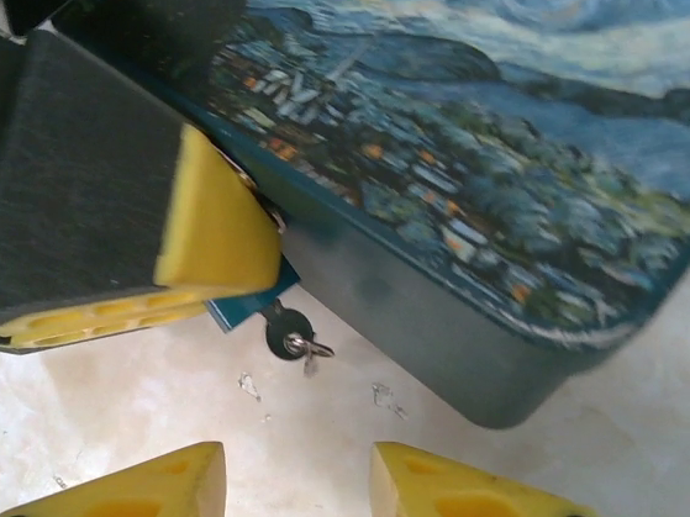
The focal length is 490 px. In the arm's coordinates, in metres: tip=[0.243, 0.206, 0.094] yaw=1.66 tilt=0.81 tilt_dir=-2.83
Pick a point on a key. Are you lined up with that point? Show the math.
Key: pixel (285, 331)
Spot straight below the gripper: (351, 459)
Gap right in the picture ≈ -0.008 m
Gap up in the picture ≈ 0.032 m
Picture right, in the arm's axes = (cos(yaw), sin(yaw)) = (cos(1.66), sin(1.66)) = (-0.089, 0.996)
Picture up, in the arm's axes = (-sin(yaw), cos(yaw)) = (-0.996, -0.089)
Move = gap right × picture right + gap up × picture up = -0.008 × (-0.089, 0.996) + 0.032 × (-0.996, -0.089) = (-0.031, -0.011) m
New position = tip + move = (0.243, 0.206) + (-0.031, -0.011) = (0.212, 0.195) m
Distance to move = √((-0.031)² + (-0.011)²) = 0.033 m
Lined up (within 0.02 m)? 0.033 ≥ 0.02, so no
